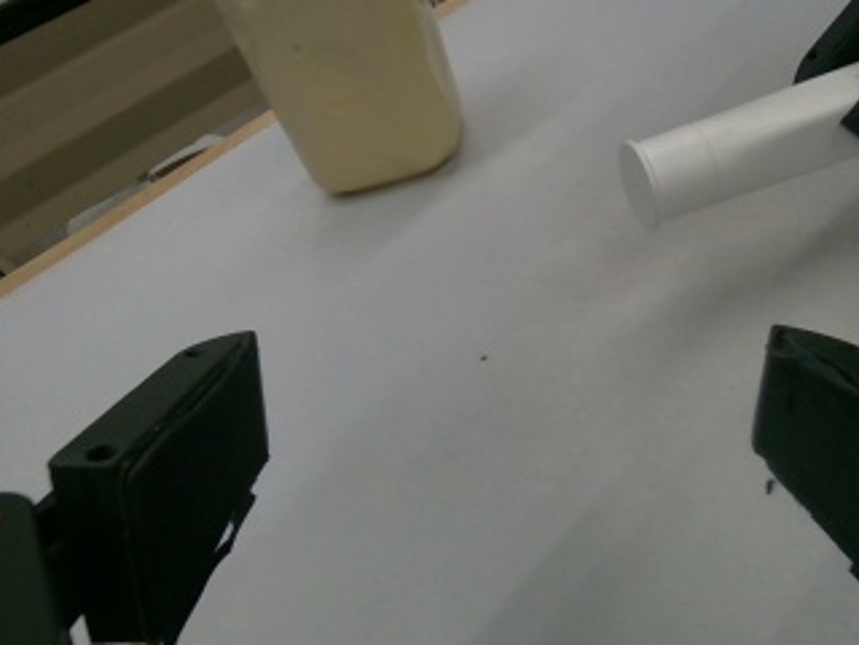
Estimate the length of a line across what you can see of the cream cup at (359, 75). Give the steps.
True size ≈ 8.6 cm
Edge pixels: (270, 102), (443, 50)
Size in the image = sqrt((443 - 270)^2 + (102 - 50)^2) = 181 px
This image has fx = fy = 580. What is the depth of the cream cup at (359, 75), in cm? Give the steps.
Depth = focal length * true size / size in the image = 580 * 8.6 / 181 = 27.6 cm
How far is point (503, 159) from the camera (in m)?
0.294
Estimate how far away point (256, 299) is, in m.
0.277
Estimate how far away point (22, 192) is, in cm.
119.6
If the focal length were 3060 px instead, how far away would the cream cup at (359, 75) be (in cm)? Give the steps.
Depth = focal length * true size / size in the image = 3060 * 8.6 / 181 = 145.4 cm
